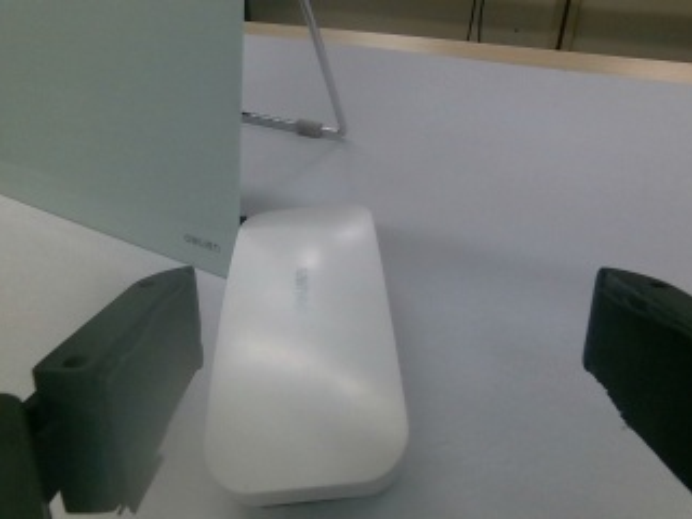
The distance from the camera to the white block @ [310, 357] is 15.6 cm.
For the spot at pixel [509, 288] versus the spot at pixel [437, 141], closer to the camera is the spot at pixel [509, 288].
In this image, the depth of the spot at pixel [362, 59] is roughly 43.0 cm.
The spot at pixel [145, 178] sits 22.9 cm from the camera.
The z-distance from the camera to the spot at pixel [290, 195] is 27.5 cm.
